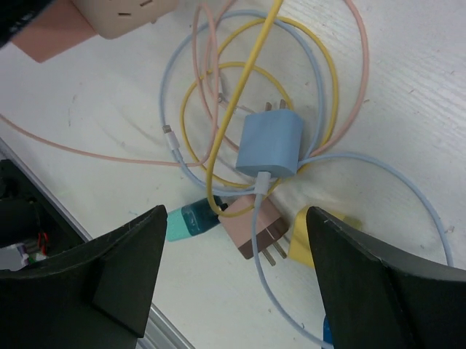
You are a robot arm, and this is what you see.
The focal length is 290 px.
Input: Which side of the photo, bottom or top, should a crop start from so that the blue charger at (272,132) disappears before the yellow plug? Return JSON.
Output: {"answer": "top"}
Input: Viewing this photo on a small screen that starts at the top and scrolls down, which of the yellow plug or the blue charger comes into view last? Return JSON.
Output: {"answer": "the yellow plug"}
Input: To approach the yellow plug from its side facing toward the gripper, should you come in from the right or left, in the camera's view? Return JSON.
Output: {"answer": "left"}
